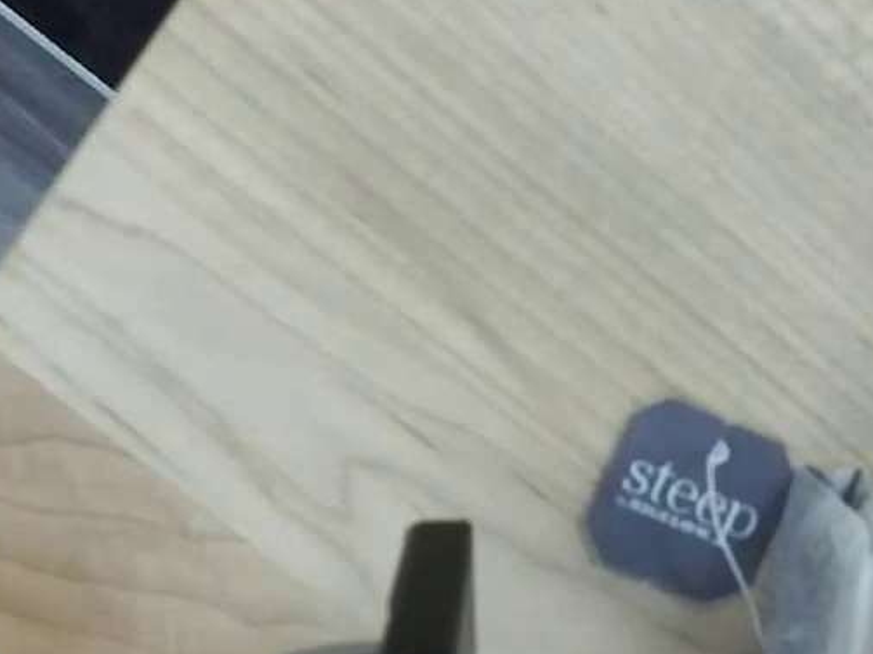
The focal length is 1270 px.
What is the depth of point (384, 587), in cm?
20.1
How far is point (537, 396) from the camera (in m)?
0.194
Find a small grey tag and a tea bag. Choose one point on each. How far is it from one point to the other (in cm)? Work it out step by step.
Small grey tag: at (695, 477), depth ~ 19.4 cm
Tea bag: at (833, 561), depth ~ 17.9 cm
Difference in the image plane ~ 2.1 cm
Depth difference = 19.4 - 17.9 = 1.5 cm
Total distance = sqrt(difference in the image plane**2 + depth difference**2) = sqrt(2.1**2 + 1.5**2) = 2.6 cm
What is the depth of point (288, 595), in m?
0.202
